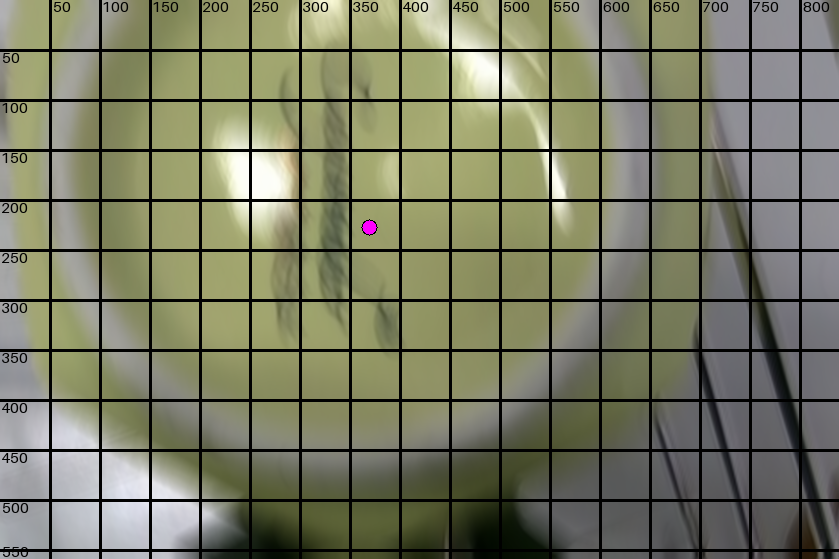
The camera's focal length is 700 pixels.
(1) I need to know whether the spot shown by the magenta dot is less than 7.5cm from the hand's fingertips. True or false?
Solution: False.
